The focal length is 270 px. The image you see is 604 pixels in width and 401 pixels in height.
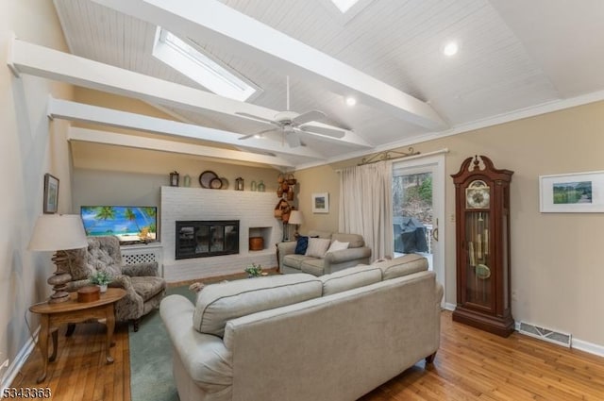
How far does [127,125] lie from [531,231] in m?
5.05

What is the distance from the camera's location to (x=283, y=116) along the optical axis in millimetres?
2656

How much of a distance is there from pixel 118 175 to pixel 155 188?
2.15 feet

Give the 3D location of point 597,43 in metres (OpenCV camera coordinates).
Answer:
(2.33, -1.23, 2.11)

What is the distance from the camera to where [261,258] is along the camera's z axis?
6207 mm

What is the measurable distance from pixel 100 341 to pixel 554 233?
4796 mm

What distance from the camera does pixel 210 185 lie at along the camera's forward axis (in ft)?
20.0

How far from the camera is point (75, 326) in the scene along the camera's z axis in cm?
304

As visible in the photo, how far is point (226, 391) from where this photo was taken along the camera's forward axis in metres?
1.24

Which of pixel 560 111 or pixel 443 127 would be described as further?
pixel 443 127

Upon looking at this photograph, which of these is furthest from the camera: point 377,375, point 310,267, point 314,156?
point 314,156

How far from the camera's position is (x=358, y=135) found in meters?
4.54

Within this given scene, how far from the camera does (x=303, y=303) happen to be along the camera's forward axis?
1.56 metres

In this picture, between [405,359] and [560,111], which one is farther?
[560,111]

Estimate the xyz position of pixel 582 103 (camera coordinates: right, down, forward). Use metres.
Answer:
(2.73, -0.95, 2.61)

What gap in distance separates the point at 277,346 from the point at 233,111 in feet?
8.74

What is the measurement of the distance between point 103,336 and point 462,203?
4.32m

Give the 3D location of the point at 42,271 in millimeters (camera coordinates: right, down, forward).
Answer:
(-2871, 784, 2975)

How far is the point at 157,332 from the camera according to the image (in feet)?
9.43

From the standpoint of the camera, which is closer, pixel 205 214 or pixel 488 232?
pixel 488 232

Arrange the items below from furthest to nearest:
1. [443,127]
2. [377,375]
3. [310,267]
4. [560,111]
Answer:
[310,267] → [443,127] → [560,111] → [377,375]

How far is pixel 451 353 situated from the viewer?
250cm

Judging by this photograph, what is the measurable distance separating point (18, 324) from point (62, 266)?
20.4 inches
